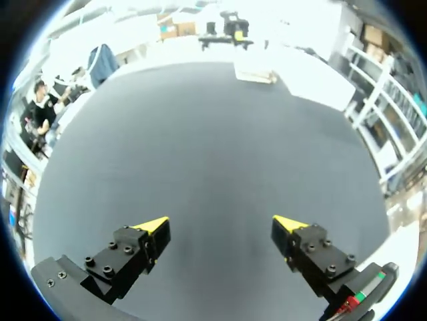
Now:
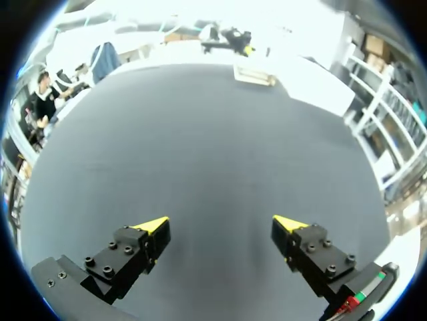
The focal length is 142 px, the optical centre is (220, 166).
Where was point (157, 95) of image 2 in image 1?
[160, 99]
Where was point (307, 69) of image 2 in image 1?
[307, 65]
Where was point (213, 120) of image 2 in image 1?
[218, 124]
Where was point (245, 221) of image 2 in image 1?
[252, 220]
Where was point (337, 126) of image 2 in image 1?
[338, 122]
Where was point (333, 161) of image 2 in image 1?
[333, 158]
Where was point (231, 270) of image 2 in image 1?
[241, 264]
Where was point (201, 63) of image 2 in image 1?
[200, 61]
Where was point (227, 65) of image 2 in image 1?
[228, 62]
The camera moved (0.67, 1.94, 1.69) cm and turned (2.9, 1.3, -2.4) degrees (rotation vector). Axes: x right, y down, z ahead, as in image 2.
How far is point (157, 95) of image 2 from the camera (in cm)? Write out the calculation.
In image 1: (160, 99)
Lens distortion: too large to triangulate
Depth by eye ≈ 35.3 cm
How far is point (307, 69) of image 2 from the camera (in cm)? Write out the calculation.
In image 1: (307, 65)
Lens distortion: too large to triangulate
Depth by eye ≈ 40.7 cm
